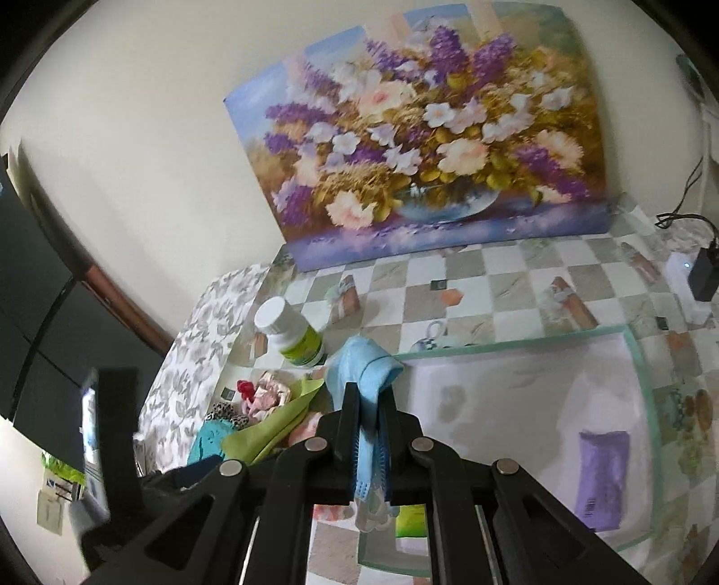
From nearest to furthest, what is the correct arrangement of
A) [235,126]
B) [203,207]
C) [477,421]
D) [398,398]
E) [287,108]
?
1. [477,421]
2. [398,398]
3. [287,108]
4. [235,126]
5. [203,207]

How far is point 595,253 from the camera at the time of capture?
30.4 centimetres

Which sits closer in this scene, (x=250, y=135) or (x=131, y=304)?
(x=250, y=135)

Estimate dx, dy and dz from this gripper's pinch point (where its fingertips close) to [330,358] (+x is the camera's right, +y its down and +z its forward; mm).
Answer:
(-49, 22, 258)

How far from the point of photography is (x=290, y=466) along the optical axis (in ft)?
0.220

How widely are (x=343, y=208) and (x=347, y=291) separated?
0.468 ft

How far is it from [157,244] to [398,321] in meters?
0.868

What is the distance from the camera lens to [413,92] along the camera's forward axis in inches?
11.44

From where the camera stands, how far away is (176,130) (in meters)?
0.417

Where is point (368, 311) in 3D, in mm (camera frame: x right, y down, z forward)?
(6, -8, 413)

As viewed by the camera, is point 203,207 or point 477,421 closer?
point 477,421

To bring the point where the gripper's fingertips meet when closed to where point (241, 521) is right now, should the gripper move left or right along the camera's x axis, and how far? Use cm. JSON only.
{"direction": "left", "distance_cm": 3.3}

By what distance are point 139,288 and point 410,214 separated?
1265 mm

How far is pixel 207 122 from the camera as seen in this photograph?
40.5 centimetres

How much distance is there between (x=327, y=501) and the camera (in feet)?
0.219

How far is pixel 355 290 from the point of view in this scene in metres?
0.455

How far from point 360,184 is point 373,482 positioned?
0.412 m

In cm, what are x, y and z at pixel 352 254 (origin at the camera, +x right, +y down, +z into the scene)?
(-2.2, -11.3, 49.6)

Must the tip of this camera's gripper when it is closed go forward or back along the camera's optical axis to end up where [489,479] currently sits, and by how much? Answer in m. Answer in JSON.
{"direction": "back", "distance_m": 0.065}

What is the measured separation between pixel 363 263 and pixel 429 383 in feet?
0.884

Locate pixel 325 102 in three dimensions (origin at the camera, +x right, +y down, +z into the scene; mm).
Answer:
(-60, -328, 327)

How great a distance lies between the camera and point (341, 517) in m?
0.234

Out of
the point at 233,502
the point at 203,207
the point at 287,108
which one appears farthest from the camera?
the point at 203,207

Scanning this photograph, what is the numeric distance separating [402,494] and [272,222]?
0.630 m

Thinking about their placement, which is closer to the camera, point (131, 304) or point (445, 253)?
point (445, 253)

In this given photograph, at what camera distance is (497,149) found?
31.1 cm

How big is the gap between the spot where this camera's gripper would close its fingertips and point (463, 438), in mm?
176
